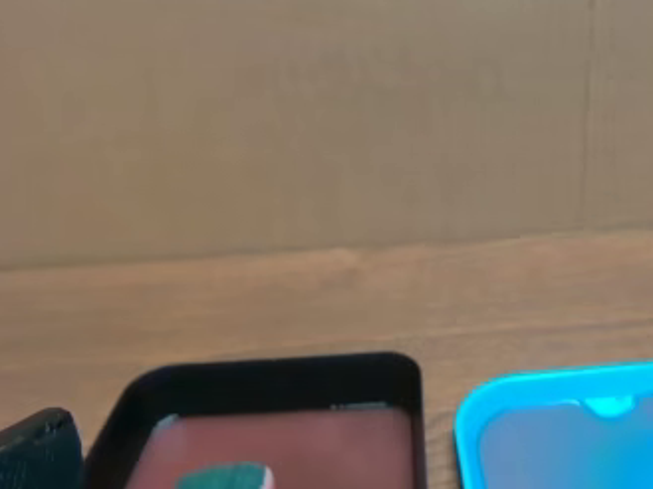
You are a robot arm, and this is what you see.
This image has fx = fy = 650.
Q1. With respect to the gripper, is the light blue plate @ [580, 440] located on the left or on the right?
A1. Right.

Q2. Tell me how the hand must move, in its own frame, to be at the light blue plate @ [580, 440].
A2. Right by 112 mm; down by 218 mm; forward by 217 mm.

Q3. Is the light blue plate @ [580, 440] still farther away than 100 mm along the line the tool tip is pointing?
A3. Yes.

